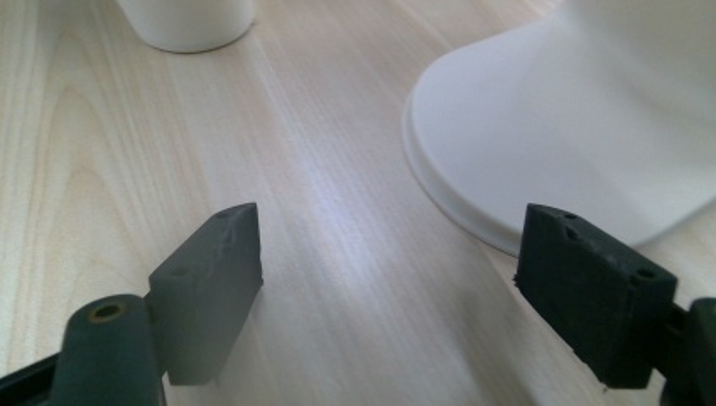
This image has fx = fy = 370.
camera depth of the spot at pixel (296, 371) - 9.7 cm
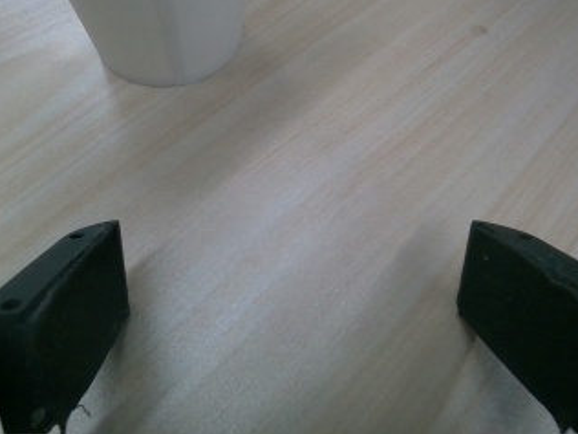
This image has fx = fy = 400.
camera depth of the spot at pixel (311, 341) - 9.9 cm
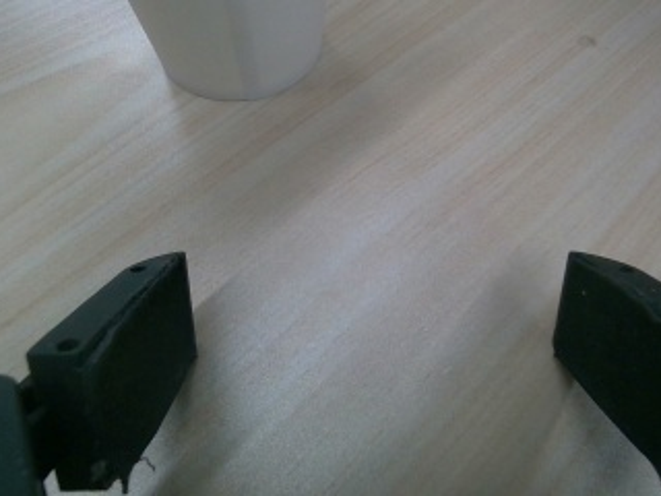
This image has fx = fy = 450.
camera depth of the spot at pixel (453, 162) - 12.9 cm
